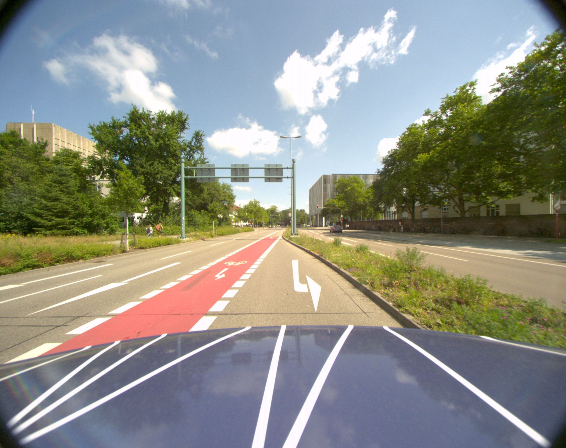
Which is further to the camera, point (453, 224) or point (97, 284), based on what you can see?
point (453, 224)

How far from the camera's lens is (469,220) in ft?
81.1

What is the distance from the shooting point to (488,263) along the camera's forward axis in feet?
27.7

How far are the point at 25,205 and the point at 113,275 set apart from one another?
21.2 metres

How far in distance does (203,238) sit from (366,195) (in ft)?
149

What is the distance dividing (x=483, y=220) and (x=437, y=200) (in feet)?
19.8

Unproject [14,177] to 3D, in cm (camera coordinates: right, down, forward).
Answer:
(-2582, -467, 1907)

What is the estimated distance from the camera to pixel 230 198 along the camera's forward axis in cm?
4781

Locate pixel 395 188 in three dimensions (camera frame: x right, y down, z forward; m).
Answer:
(16.05, -5.37, 28.76)

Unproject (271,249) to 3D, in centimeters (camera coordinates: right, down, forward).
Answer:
(-83, 152, 1277)

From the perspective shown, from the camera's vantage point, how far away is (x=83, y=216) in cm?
1886

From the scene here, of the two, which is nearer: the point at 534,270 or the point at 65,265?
the point at 534,270

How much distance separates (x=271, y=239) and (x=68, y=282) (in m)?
16.1

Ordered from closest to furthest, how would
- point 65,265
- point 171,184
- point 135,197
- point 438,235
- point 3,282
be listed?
1. point 3,282
2. point 65,265
3. point 135,197
4. point 438,235
5. point 171,184

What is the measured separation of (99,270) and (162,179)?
67.4 feet

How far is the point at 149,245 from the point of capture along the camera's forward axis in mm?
13589

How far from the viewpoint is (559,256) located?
10428mm

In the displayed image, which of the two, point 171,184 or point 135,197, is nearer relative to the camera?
point 135,197

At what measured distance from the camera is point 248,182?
63.5 ft

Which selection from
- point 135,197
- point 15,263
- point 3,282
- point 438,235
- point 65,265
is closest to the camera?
point 3,282

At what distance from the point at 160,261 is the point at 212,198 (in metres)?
33.7

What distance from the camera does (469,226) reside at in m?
24.7

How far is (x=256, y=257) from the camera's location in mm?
10242
